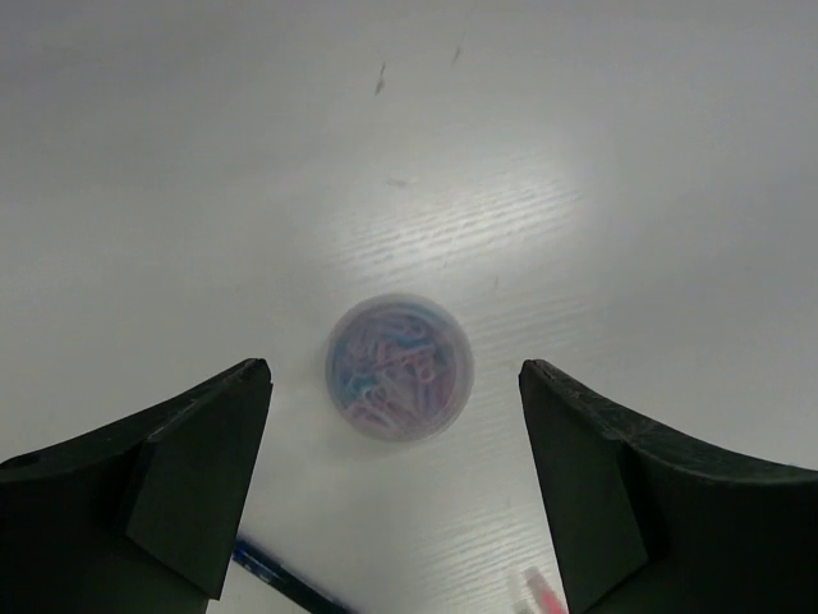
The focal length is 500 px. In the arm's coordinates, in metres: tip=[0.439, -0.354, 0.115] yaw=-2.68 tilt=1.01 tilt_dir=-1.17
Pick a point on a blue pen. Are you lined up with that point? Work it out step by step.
Blue pen: at (260, 563)
Spot straight below the gripper: (386, 370)
Offset right in the image ≈ -0.056 m
Offset up in the image ≈ -0.088 m
Image right, in the arm's axes = (cos(yaw), sin(yaw)) = (cos(-2.68), sin(-2.68)) = (-0.895, -0.445)
Image up, in the arm's axes = (-sin(yaw), cos(yaw)) = (0.445, -0.895)
Move = offset right · image right + offset up · image up = -0.056 · (-0.895, -0.445) + (-0.088) · (0.445, -0.895) = (0.011, 0.104) m
Goal = tip + move = (0.439, -0.354) + (0.011, 0.104) = (0.450, -0.250) m
Distance to move = √(0.011² + 0.104²) = 0.105 m
Lined up (within 0.02 m)? 0.105 ≥ 0.02, so no
